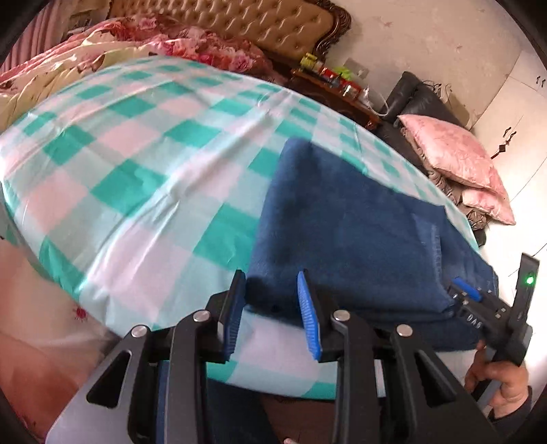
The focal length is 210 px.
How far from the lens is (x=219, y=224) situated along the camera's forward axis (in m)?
0.164

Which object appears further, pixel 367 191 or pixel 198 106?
pixel 198 106

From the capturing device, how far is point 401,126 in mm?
975

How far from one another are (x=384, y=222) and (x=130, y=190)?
0.265m

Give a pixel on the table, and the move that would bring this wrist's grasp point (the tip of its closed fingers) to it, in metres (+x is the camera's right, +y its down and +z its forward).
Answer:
(136, 164), offset (-0.131, -0.094, 0.037)

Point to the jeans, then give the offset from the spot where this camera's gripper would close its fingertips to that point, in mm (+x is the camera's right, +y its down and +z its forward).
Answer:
(348, 232), offset (72, -28, 58)

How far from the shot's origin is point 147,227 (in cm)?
13.8

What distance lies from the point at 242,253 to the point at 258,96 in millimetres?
365

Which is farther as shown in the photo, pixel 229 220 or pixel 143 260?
pixel 229 220

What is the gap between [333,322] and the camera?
0.242ft

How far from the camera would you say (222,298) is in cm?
9.0

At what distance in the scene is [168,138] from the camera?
206mm

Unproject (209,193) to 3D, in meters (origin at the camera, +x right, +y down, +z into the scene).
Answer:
(-0.055, -0.028, 0.178)

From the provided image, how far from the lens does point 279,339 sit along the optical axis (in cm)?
12.6

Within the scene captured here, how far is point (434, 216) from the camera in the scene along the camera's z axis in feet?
0.981

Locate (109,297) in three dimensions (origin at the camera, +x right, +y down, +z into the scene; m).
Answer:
(-0.103, 0.046, 0.098)

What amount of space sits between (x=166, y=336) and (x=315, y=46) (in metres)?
1.560

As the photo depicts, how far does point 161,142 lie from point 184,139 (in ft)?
0.090

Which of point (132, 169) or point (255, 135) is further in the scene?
point (255, 135)
